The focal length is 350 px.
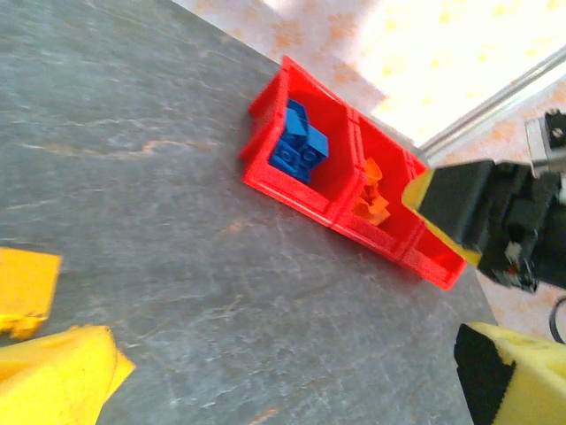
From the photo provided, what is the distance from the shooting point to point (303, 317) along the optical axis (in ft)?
1.155

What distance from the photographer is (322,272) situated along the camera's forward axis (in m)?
0.403

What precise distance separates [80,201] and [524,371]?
0.287m

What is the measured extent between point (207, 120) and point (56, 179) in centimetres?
18.5

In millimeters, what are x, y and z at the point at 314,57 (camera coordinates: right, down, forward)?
(64, -281, 625)

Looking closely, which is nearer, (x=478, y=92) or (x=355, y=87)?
(x=355, y=87)

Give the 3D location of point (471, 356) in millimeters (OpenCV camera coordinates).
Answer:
(47, 35, 84)

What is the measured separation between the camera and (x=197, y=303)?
0.944ft

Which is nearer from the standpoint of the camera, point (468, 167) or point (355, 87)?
point (468, 167)

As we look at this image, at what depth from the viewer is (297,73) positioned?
0.439 m

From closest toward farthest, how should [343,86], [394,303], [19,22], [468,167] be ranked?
1. [468,167]
2. [19,22]
3. [394,303]
4. [343,86]

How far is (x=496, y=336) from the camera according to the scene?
78mm

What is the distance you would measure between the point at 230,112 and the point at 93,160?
0.195 m

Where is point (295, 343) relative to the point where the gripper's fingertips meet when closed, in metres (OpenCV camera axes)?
(0.015, 0.089, 0.236)

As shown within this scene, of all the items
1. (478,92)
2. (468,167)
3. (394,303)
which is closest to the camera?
(468,167)

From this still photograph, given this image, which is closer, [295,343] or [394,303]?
[295,343]

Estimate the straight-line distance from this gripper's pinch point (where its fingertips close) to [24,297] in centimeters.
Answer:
17.2

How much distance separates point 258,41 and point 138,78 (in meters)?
0.275

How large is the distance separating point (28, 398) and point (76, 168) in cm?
25.0

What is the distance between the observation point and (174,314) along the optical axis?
27.1 centimetres

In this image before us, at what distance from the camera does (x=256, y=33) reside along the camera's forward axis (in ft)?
1.861

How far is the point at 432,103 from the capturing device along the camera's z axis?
0.762 metres

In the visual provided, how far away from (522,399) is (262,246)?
0.997 feet

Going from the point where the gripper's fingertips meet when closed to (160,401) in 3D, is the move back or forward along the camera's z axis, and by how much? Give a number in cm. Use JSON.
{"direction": "forward", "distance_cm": 14.2}

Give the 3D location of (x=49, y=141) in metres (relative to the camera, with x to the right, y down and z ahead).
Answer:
(-0.183, -0.058, 0.275)

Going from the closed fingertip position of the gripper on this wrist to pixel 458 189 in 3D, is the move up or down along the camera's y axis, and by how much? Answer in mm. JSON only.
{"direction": "up", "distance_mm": 51}

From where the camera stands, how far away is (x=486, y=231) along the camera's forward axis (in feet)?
0.744
